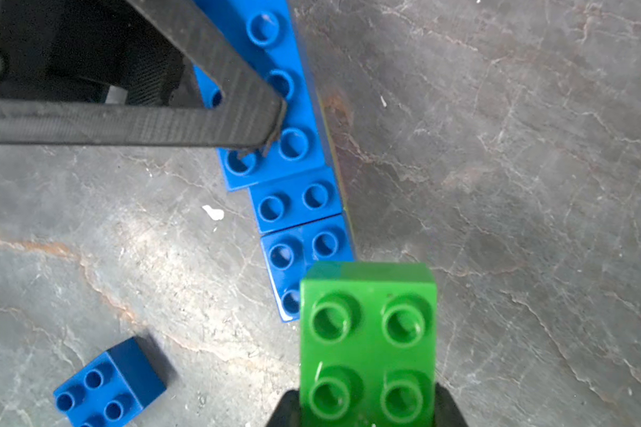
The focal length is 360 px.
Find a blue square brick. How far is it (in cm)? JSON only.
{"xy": [115, 386], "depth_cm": 16.7}
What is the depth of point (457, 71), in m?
0.19
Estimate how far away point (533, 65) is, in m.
0.19
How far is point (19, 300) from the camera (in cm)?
18.6
